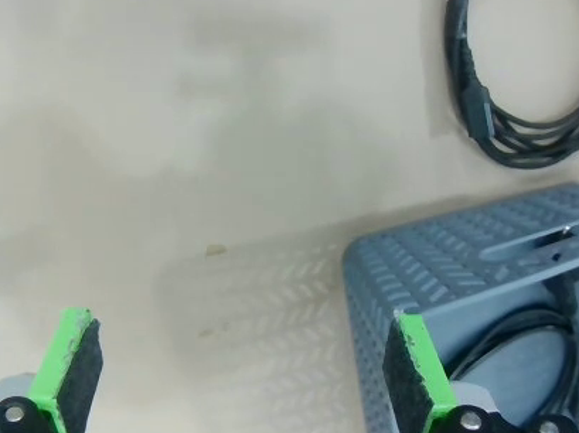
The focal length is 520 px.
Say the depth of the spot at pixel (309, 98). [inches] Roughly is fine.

12 in.

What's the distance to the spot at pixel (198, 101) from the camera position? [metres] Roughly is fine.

0.28 m.

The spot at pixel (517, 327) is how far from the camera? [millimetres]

333 mm.

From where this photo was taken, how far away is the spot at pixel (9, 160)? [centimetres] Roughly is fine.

27 cm.

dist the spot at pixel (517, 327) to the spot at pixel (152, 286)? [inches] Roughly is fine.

10 in.

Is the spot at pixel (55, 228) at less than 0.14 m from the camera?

No.

